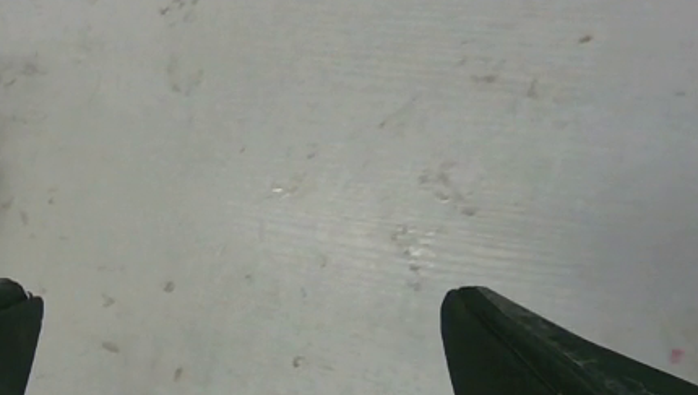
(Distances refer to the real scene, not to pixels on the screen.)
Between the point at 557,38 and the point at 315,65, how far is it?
Approximately 0.11 metres.
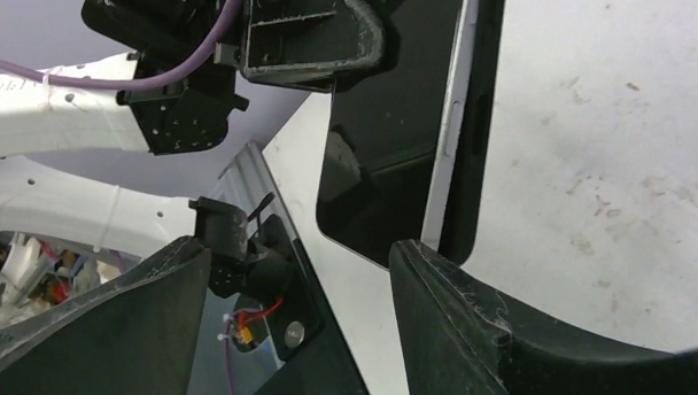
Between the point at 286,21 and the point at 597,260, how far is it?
Approximately 0.30 metres.
